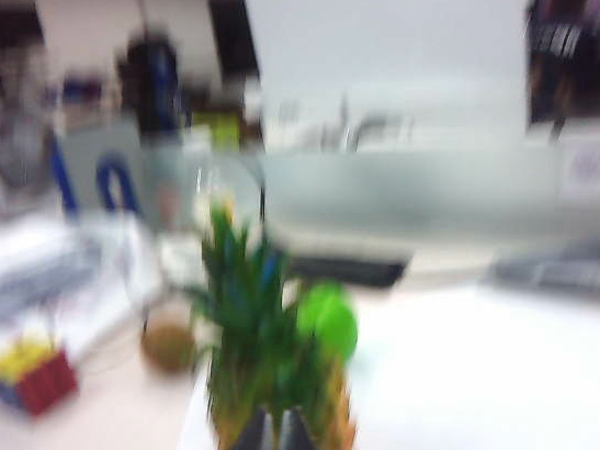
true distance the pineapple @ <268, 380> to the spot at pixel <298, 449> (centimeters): 23.3
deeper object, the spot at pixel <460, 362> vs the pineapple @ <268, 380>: spot at pixel <460, 362>
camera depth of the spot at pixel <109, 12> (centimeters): 432.3
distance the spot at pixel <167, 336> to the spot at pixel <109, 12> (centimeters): 451.5
